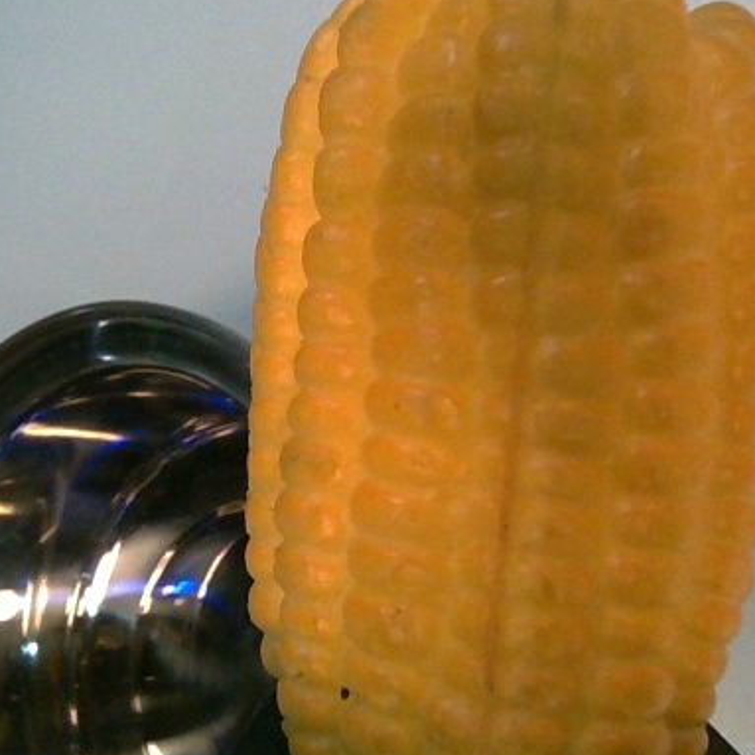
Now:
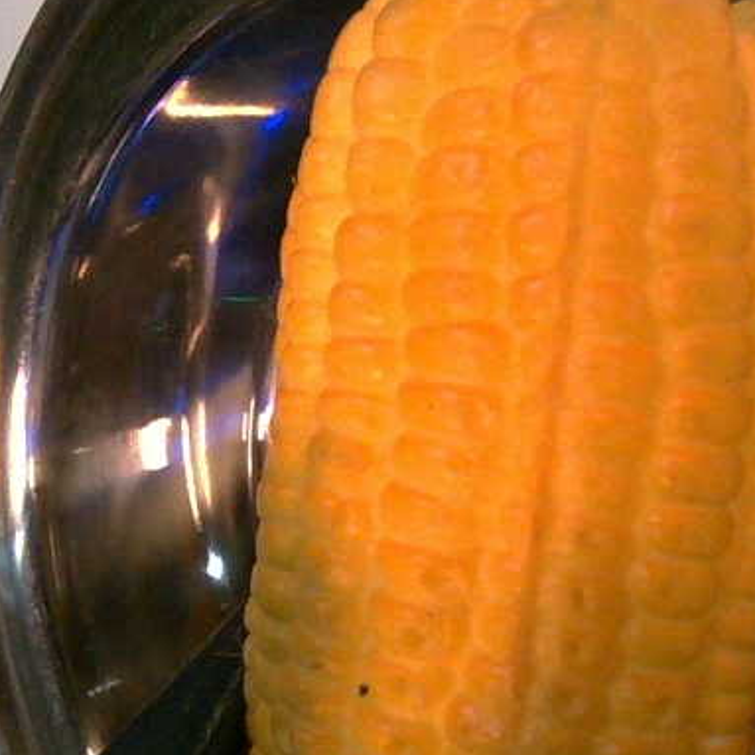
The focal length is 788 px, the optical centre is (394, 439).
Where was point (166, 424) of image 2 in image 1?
[10, 615]
